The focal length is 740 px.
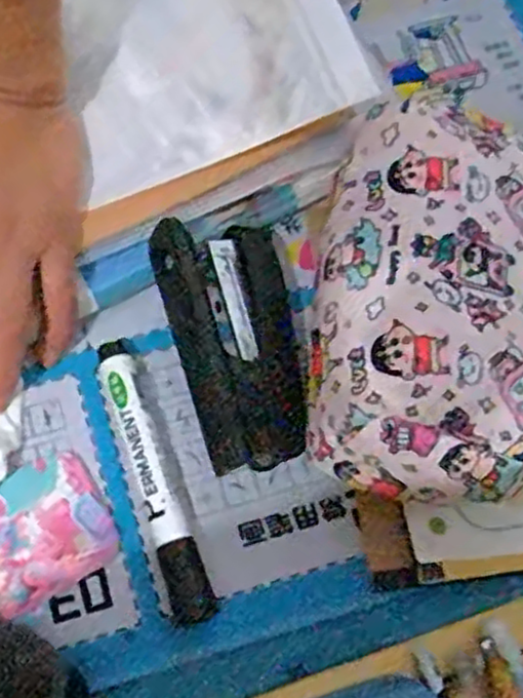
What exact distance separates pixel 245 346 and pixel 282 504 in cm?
7.3

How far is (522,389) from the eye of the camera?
280 mm

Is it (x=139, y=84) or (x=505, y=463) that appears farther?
(x=139, y=84)

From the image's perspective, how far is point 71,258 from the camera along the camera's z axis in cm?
33.6

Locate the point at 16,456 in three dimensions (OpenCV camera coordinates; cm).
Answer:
(-11.2, 4.9, 32.9)

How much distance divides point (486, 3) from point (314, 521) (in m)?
0.32

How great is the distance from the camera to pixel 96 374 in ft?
1.14

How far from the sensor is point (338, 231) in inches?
12.26

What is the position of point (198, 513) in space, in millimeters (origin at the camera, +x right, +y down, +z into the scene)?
(-28, 74, 325)

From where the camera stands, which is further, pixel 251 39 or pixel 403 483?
pixel 251 39

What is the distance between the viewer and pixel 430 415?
0.880 feet

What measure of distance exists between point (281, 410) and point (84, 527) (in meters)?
0.10

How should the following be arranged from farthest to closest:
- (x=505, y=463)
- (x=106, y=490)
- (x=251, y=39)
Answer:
(x=251, y=39) > (x=106, y=490) > (x=505, y=463)

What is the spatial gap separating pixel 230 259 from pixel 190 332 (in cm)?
3.9

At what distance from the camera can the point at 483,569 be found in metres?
0.32

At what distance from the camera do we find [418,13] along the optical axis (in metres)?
0.44

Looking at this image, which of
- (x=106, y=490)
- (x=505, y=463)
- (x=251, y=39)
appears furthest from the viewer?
(x=251, y=39)

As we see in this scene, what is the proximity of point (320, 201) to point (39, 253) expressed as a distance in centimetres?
13.8

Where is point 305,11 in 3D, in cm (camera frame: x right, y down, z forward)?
(2.0, -15.9, 36.4)

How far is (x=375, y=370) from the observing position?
0.894 feet

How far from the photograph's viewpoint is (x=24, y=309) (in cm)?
32.9

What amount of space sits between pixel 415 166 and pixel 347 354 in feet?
0.28
